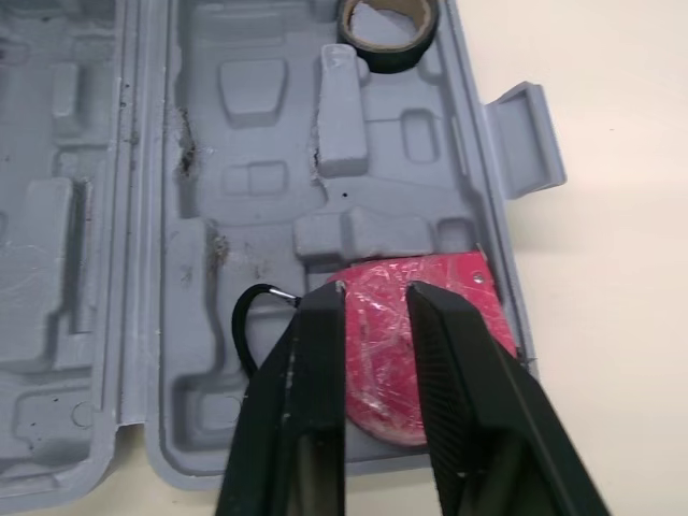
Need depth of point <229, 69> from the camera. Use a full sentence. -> From the viewpoint of this photo, point <229, 69> is 0.173 metres away.
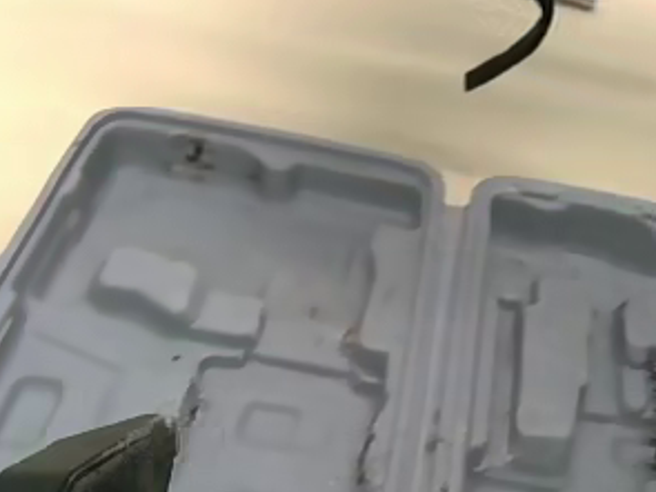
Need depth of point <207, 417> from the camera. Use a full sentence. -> From the viewpoint of this photo, point <207, 417> is 0.234 metres away.
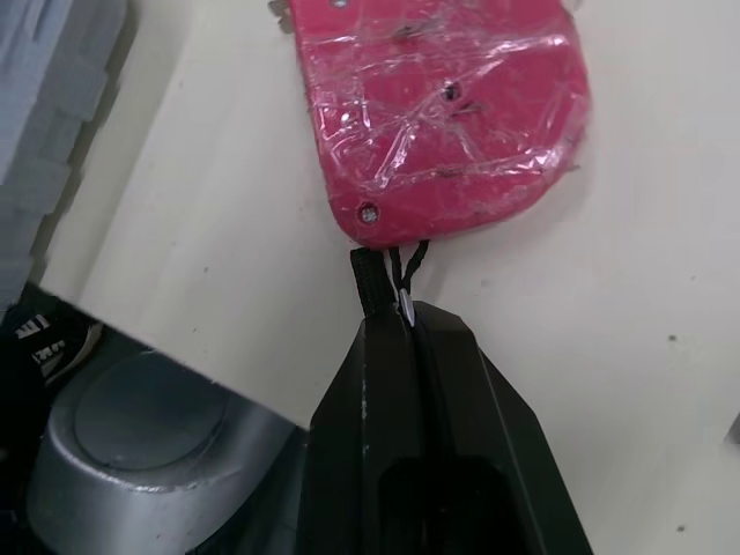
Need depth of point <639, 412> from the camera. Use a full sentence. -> From the viewpoint of this photo, point <639, 412> is 0.099 metres away.
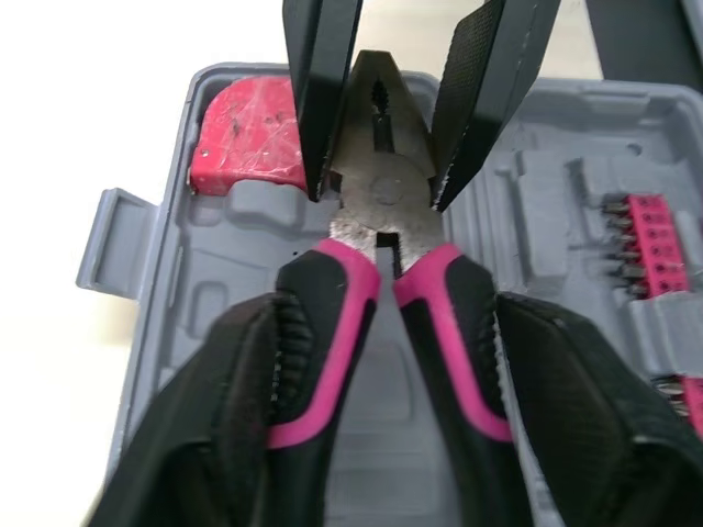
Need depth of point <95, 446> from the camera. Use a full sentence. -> From the viewpoint of this photo, point <95, 446> is 0.151 metres away.
